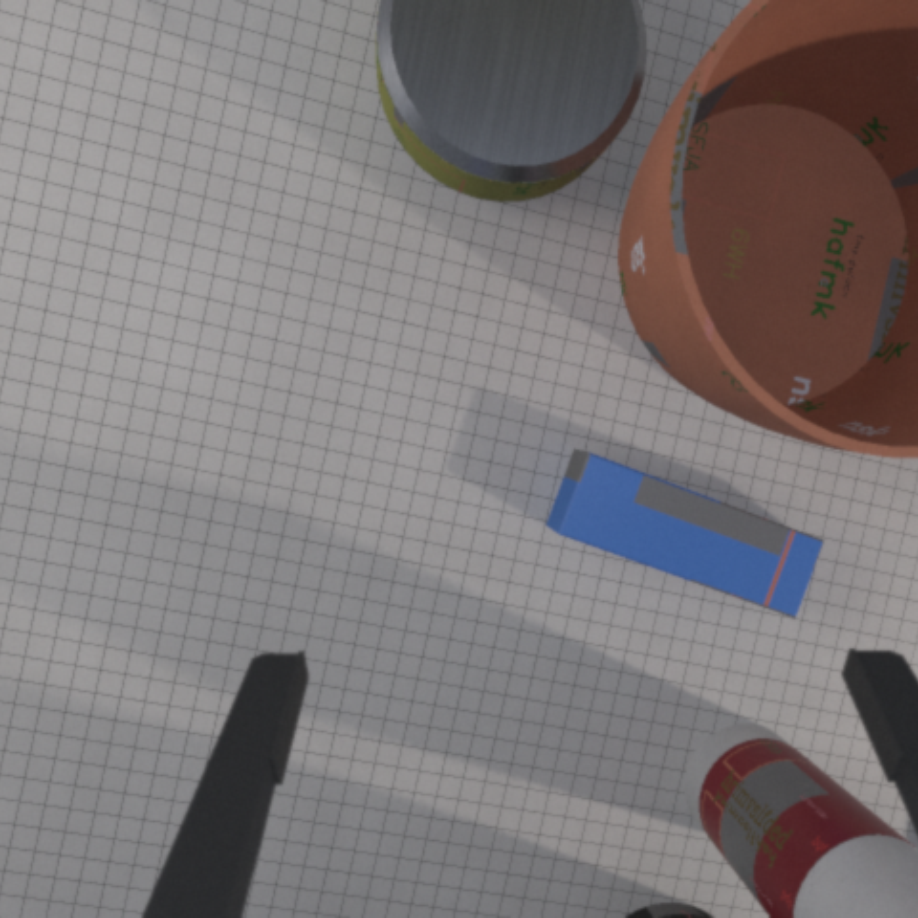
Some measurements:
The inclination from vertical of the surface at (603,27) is 90°.
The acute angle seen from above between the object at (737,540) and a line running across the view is 20°.
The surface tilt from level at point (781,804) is 90°.
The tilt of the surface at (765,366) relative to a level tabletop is 0°.
